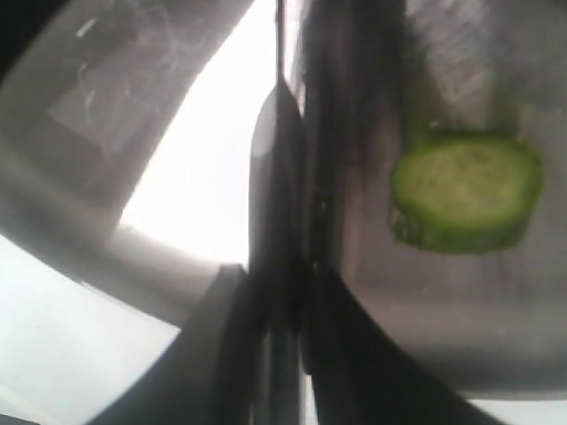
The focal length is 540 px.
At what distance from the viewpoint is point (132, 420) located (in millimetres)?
69

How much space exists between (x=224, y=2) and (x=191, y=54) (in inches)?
0.64

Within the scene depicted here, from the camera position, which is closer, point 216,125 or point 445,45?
point 445,45

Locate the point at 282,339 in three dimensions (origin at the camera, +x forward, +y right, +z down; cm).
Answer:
(11.4, 0.0, 2.6)

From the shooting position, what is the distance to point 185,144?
141mm

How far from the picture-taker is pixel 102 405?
0.28 meters

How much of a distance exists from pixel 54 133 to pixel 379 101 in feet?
0.30

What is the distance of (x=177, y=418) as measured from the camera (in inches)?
2.72

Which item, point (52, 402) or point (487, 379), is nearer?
point (487, 379)

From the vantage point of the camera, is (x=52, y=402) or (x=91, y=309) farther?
(x=52, y=402)

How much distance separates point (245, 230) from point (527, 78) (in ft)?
0.28

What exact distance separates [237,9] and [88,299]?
141mm

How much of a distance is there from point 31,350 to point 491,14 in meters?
0.24

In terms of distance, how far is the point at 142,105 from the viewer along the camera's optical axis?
13.6 centimetres

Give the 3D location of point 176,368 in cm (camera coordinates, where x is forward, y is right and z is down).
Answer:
(8.2, -1.6, 2.3)

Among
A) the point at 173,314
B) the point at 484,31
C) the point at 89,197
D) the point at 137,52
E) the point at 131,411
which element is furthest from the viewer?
the point at 173,314

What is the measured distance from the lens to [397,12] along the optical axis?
0.10 metres

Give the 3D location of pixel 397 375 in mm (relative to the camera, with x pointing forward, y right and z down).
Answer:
(78, 16, 22)

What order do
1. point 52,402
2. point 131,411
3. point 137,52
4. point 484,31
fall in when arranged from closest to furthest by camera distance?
point 131,411 → point 484,31 → point 137,52 → point 52,402

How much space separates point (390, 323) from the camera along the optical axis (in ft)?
0.56

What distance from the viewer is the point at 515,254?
0.14 meters

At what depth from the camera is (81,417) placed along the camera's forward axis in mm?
301

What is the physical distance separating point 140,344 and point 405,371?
0.545 feet
